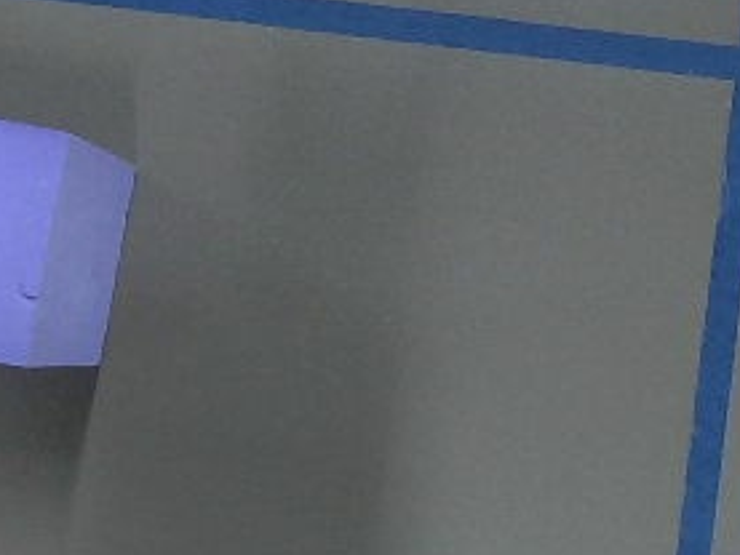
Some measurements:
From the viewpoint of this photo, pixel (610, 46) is 36.9 centimetres away.
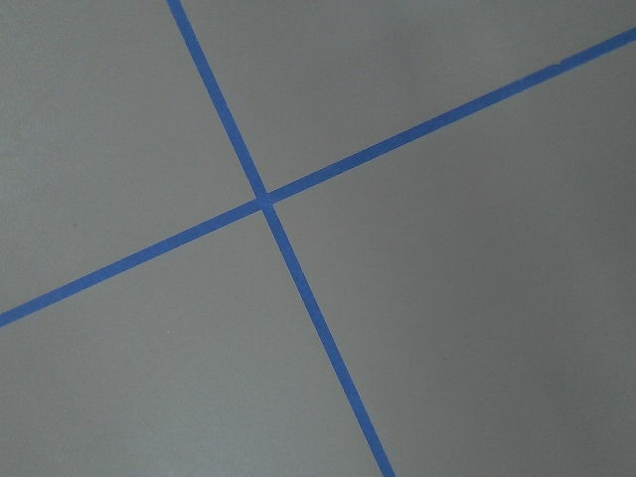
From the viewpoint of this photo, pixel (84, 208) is 38.9 centimetres away.
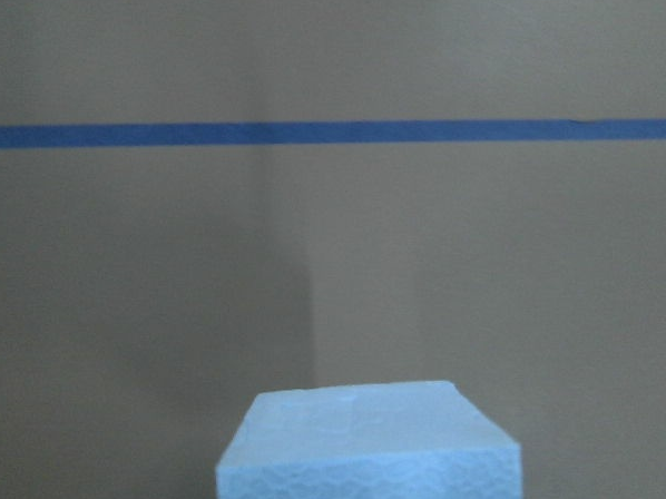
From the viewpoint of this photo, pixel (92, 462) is 22.7 centimetres away.
